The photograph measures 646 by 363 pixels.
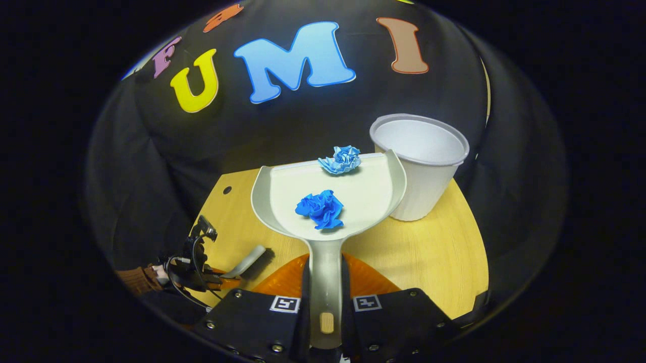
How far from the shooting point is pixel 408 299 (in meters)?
0.060

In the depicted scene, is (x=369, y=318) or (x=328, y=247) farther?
(x=328, y=247)

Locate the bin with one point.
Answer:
(419, 166)

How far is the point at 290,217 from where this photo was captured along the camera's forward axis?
17.9 cm

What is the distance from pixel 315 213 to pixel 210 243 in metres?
0.507

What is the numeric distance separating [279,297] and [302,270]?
39 mm

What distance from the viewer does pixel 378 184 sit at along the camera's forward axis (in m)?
0.181

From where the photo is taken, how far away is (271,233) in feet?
1.487

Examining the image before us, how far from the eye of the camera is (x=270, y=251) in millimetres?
414

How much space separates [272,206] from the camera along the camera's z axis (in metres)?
0.189

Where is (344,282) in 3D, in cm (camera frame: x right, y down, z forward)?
(1.6, 6.0, 9.0)

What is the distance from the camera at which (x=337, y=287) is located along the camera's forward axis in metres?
0.100

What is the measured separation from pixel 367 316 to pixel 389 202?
136 millimetres

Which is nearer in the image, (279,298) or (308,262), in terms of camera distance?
(279,298)

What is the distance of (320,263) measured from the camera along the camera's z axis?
4.58 inches

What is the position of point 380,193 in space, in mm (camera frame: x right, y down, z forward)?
(68, -5, 174)

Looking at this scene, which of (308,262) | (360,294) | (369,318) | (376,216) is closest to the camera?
(369,318)
